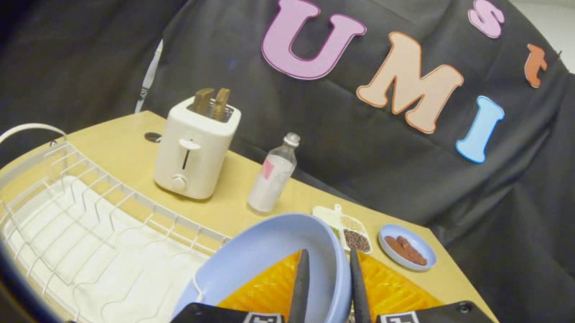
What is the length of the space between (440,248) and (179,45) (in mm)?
1240

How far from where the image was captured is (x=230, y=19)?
0.662 metres

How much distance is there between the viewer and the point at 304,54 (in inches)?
27.58

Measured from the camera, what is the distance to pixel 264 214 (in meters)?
0.492

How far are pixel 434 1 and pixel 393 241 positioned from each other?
1004 mm

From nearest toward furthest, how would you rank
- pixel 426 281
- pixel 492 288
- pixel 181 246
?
pixel 181 246
pixel 426 281
pixel 492 288

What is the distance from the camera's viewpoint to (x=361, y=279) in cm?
9.7

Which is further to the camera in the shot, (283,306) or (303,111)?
(303,111)

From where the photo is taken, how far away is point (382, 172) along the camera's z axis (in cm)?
80.0

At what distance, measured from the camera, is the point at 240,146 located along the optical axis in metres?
0.830

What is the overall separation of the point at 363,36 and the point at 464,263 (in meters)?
1.220

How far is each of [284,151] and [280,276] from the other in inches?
13.63

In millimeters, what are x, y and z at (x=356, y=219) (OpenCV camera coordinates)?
(191, 190, 629)

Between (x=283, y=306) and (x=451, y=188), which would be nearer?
(x=283, y=306)

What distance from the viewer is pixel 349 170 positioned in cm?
81.4

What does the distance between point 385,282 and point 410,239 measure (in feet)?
2.063

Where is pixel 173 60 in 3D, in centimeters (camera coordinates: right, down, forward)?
(-44.5, -41.7, 72.5)

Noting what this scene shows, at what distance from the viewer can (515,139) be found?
65.8cm

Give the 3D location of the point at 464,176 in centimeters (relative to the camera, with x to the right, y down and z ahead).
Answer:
(70.3, 7.4, 74.7)

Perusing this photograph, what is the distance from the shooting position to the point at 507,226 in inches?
26.49

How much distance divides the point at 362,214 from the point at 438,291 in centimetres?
35.3

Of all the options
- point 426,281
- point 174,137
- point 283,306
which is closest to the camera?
point 283,306

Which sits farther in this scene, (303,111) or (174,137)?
(303,111)
